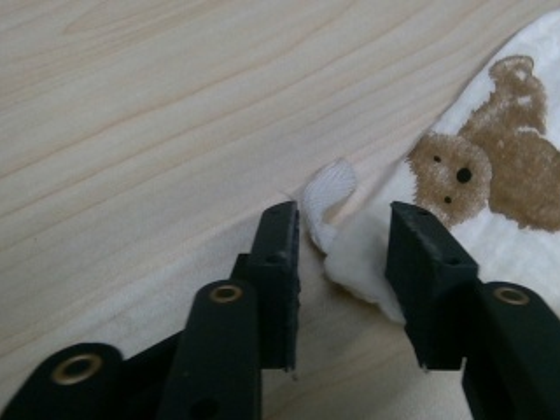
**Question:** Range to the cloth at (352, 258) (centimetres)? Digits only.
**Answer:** 9.8

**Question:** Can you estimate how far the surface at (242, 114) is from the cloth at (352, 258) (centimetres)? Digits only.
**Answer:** 6.7

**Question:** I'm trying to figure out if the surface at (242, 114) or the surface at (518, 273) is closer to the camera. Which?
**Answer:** surface at (518, 273)

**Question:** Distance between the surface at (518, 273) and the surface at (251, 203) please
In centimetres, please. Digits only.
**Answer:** 8.4

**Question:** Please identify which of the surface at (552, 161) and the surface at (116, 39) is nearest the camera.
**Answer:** surface at (552, 161)

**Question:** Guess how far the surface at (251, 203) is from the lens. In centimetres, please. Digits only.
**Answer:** 12.1

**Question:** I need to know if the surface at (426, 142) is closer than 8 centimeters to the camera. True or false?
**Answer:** False.

